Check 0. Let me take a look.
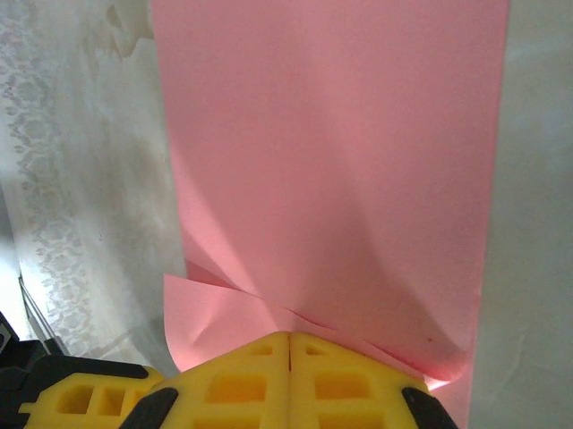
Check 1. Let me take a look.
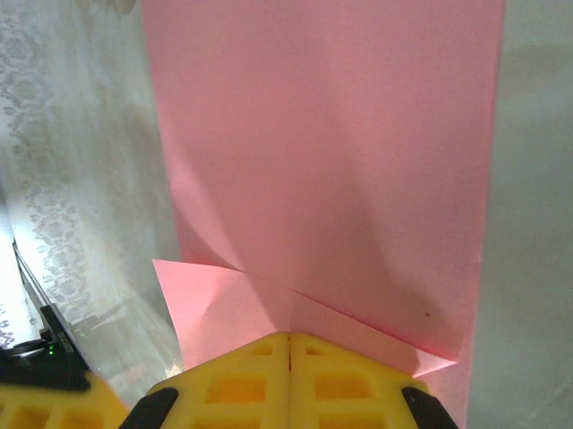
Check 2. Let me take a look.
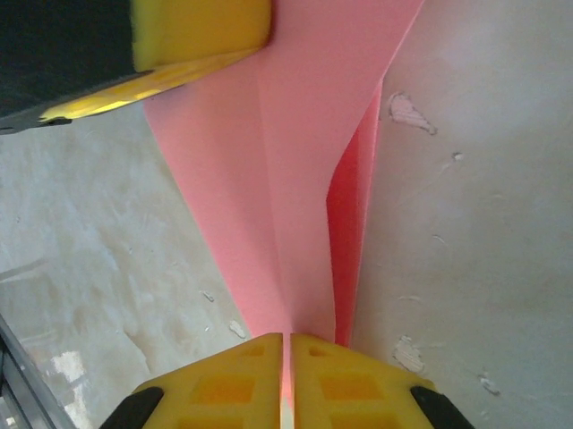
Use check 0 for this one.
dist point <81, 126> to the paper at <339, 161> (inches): 7
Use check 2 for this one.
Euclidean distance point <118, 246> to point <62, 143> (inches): 3
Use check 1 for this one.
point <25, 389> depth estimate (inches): 4
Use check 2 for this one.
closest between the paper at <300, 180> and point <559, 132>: point <559, 132>
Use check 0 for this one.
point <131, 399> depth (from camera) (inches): 5
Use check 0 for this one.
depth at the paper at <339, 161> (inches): 3
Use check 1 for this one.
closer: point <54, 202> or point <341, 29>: point <341, 29>
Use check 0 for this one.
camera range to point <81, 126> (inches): 7
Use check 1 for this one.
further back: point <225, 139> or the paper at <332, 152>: point <225, 139>
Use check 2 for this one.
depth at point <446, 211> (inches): 3
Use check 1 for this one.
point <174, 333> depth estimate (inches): 6
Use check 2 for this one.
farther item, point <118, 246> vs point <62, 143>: point <62, 143>
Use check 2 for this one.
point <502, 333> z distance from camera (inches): 3
